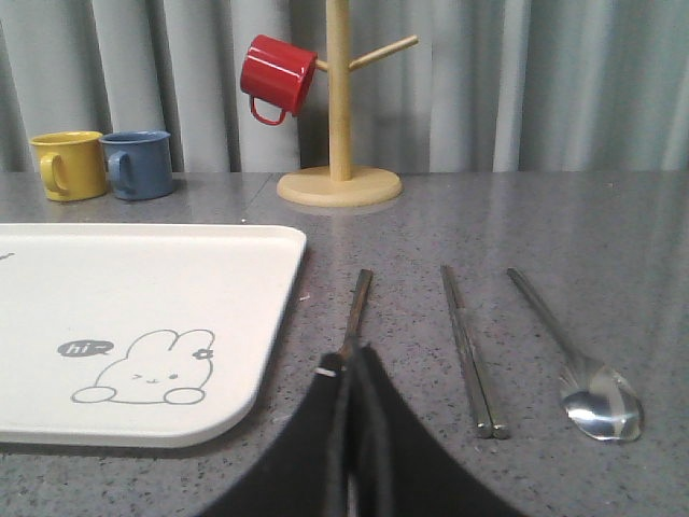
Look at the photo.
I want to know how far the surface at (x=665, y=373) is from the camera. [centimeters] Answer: Close to 28.3 cm.
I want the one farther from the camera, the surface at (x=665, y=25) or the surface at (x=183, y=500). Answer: I'd go with the surface at (x=665, y=25).
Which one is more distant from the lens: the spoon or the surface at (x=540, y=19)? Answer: The surface at (x=540, y=19) is farther.
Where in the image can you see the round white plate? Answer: I don't see the round white plate anywhere in the frame.
